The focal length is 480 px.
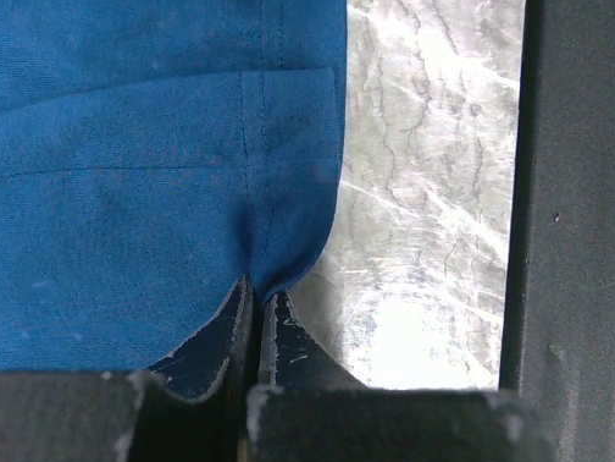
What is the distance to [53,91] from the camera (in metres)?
0.15

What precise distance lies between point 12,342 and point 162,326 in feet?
0.16

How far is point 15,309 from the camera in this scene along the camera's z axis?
5.76 inches

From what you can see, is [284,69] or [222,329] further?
[284,69]

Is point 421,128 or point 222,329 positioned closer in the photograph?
point 222,329

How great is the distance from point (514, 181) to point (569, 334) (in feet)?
0.17

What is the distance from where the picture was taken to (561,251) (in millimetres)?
154

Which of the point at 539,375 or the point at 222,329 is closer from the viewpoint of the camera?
the point at 222,329

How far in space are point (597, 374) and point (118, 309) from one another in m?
0.15

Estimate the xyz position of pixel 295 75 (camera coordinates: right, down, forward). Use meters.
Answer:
(-0.004, -0.048, 0.148)

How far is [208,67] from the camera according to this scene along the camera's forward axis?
148 mm

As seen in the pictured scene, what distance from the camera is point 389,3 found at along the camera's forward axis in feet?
0.50

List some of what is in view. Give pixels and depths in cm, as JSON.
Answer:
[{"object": "t-shirt", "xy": [79, 185], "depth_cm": 14.5}]

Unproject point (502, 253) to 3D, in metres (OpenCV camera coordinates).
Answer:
(0.062, 0.007, 0.155)

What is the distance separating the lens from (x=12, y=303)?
146 millimetres

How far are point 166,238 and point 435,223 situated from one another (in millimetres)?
85

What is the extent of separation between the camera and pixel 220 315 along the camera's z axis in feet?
0.36

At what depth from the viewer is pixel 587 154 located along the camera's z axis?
0.15 metres
